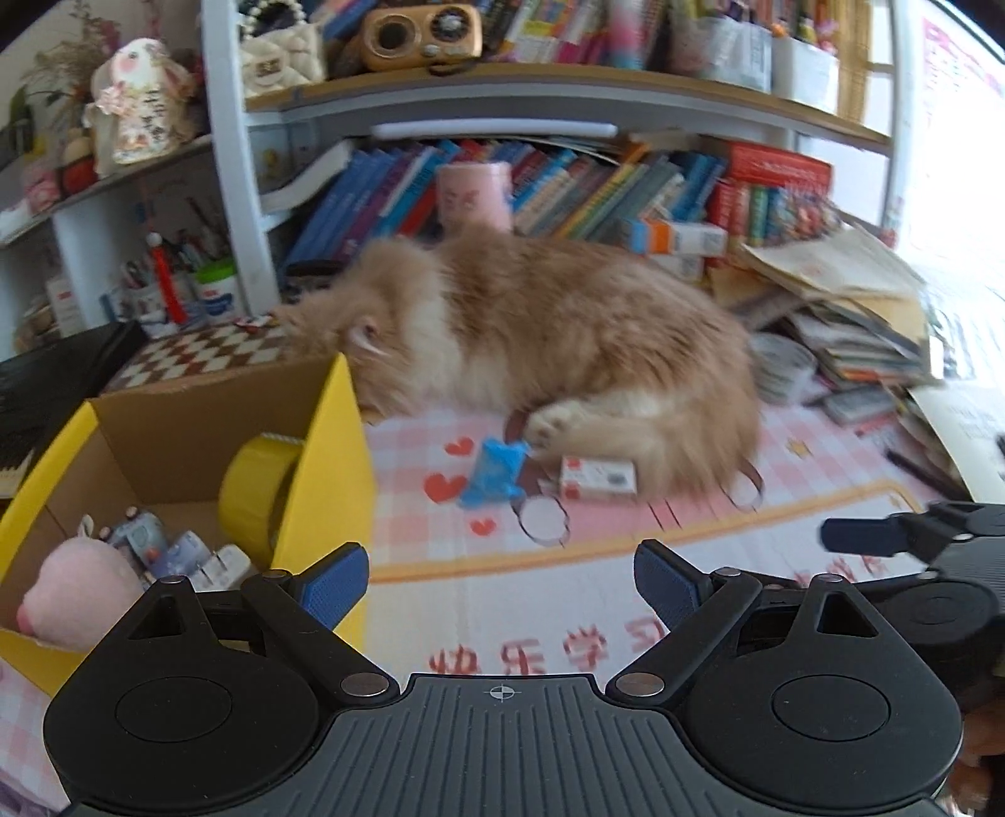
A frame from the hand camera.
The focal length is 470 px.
Measure the yellow cardboard box at pixel (335,452) to the pink desk mat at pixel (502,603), straight line. Measure in mm. Roughly is fine.
I get 134 millimeters.
Measure the checkered board at pixel (208,352) to the blue packet at pixel (494,473), straight line. Measure in mm. Roughly is fine.
I get 391 millimeters.
Measure the yellow tape roll at pixel (257,484) to the sleeping orange cat at pixel (553,333), straight line. Measure in mm. Roughly is fine.
I get 253 millimeters.
the yellow cardboard box at pixel (335,452) or the checkered board nearer to camera
The yellow cardboard box.
I'm curious how wide the small white-and-red box at pixel (597,479) is. Measure in mm. Roughly is fine.
Best guess: 29 millimeters.
